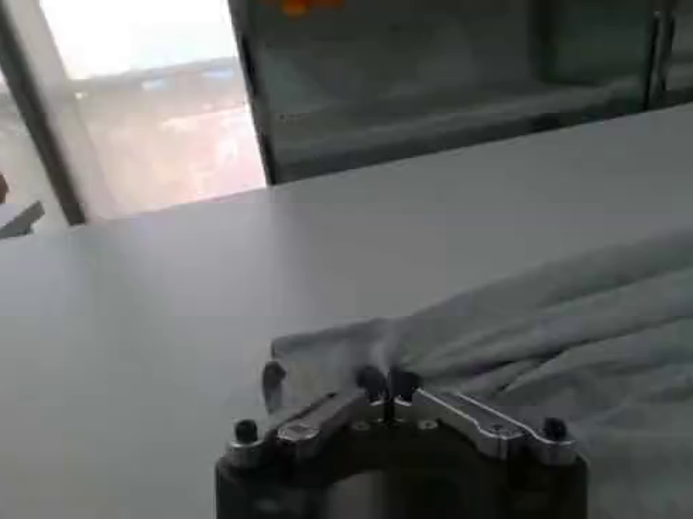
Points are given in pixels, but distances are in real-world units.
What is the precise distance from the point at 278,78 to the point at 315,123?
221 millimetres

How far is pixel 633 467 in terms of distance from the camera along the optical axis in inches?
6.70

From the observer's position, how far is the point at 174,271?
15.57 inches

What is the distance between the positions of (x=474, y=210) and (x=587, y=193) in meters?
0.105

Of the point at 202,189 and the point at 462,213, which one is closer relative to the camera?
the point at 462,213

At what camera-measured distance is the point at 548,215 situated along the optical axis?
0.389 meters

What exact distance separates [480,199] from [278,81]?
1115mm

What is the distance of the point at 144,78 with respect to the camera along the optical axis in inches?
60.26

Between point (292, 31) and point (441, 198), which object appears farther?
point (292, 31)

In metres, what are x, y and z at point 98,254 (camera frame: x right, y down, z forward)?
(-0.242, -0.005, 0.458)

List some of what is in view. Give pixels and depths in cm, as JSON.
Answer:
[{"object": "shirt", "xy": [638, 353], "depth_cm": 22.3}]

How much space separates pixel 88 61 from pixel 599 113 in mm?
1568

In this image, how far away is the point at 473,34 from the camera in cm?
145.6

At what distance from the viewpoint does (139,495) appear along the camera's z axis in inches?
7.60

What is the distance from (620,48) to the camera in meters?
1.239

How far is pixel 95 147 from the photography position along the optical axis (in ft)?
5.238

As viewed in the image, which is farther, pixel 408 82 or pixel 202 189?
pixel 202 189

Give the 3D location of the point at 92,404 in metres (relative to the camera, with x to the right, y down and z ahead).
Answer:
(-0.137, 0.078, 0.252)
